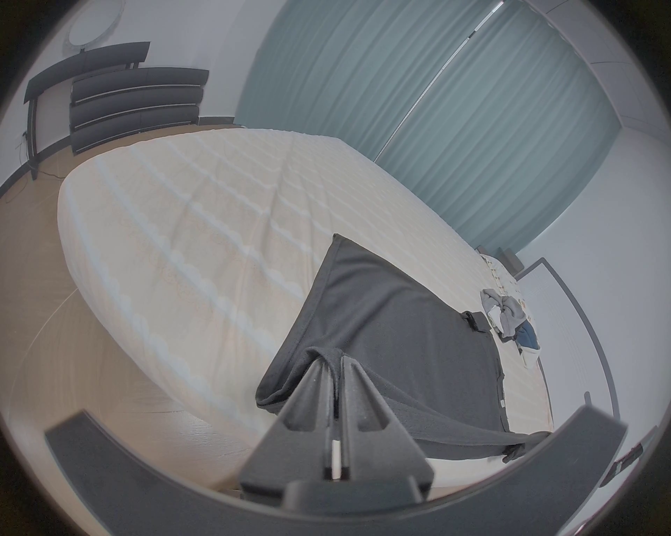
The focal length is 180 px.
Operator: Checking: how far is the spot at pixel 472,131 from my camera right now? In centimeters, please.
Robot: 96.4 cm
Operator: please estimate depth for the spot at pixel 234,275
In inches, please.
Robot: 7.8 in
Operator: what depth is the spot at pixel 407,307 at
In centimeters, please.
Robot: 31.5 cm
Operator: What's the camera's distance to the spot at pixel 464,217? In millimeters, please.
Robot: 1411 mm
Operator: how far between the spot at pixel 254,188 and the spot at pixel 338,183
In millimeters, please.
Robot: 289 mm
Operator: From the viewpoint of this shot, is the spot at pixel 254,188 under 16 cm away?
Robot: Nope
